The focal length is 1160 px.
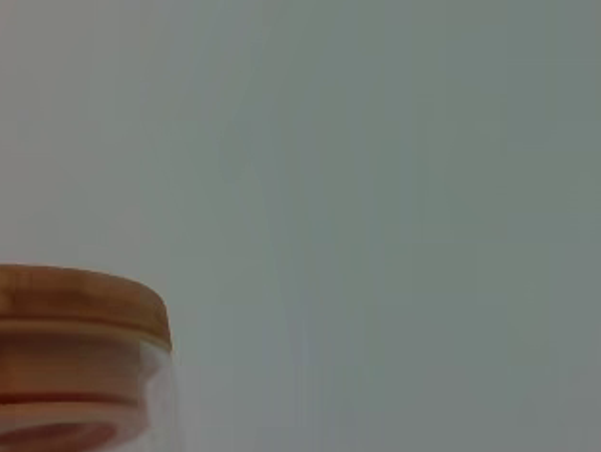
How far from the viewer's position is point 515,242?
0.43 metres

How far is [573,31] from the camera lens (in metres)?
0.44

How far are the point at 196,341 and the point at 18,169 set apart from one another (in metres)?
0.10

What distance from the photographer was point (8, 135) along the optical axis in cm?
48.8

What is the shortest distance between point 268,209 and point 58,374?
0.17 meters

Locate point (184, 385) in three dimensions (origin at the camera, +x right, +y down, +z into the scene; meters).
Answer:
(-0.044, 0.062, 0.454)

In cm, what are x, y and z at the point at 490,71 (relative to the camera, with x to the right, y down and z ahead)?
(7.4, -6.0, 44.9)

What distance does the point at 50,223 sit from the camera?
0.48 m

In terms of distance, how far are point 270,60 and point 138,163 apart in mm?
68

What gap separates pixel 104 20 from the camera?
1.611 ft

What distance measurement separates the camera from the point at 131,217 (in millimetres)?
471

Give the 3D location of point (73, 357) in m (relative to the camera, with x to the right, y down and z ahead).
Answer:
(-0.058, 0.034, 0.306)

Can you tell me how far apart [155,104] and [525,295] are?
0.555 feet

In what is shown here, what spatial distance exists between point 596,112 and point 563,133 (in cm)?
1.5

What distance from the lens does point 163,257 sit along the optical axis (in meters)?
0.47

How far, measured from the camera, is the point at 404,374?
43.4cm

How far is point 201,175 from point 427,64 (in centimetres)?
10.0

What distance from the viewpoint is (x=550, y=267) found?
42.8 centimetres
